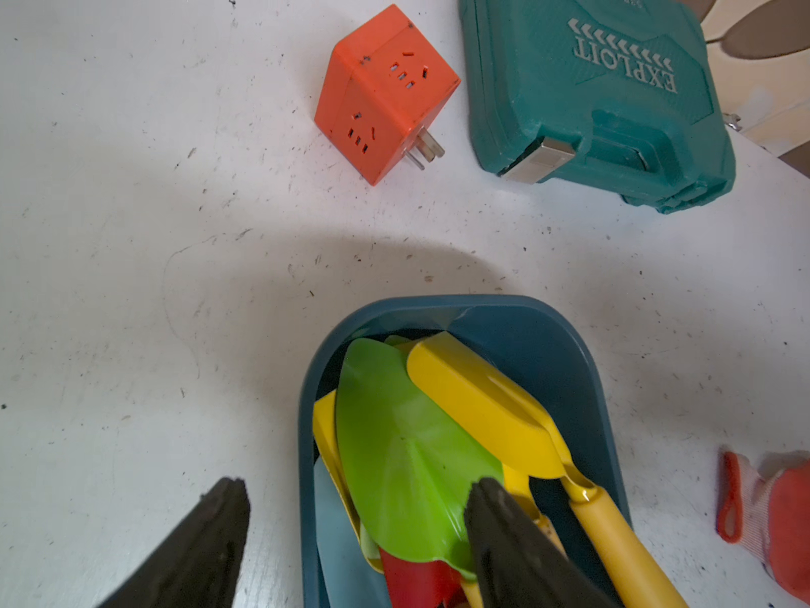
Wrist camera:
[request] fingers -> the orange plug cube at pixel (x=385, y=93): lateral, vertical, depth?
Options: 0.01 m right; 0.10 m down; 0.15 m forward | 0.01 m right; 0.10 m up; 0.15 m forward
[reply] 0.01 m right; 0.10 m up; 0.15 m forward
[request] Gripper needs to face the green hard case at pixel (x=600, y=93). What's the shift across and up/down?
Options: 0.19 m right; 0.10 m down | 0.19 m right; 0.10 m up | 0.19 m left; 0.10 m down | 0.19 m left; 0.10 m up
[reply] 0.19 m right; 0.10 m up
